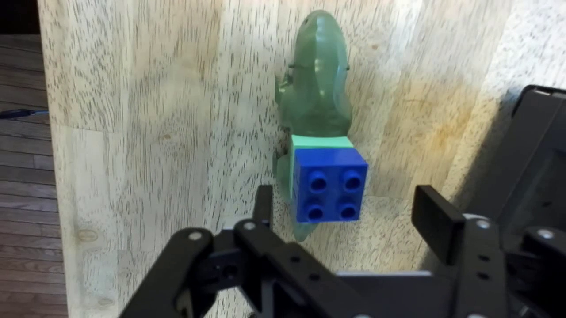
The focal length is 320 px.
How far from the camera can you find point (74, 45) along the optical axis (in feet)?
0.66

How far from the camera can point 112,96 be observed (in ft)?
0.70

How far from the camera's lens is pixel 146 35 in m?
0.20

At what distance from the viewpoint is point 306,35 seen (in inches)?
6.99

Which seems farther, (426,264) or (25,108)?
(25,108)

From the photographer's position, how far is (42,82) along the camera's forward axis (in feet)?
3.44

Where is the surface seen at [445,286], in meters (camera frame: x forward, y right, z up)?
(0.092, 0.045, -0.035)

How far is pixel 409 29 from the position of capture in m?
0.22

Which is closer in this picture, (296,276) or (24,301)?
(296,276)

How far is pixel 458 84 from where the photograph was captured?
9.39 inches

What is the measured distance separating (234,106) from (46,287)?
1.61 meters

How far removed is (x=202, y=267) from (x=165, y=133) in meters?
0.15

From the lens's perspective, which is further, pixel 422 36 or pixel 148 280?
pixel 422 36

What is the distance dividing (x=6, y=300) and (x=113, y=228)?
64.33 inches

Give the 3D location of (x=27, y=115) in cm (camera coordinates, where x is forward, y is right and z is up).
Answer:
(104.4, -83.0, 14.7)

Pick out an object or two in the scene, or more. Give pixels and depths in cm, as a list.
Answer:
- blue plastic block (329, 190): 15.3 cm
- mint-green block (322, 141): 17.6 cm
- green plastic dinosaur-like toy (318, 92): 17.6 cm

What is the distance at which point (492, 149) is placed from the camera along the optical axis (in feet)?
0.86
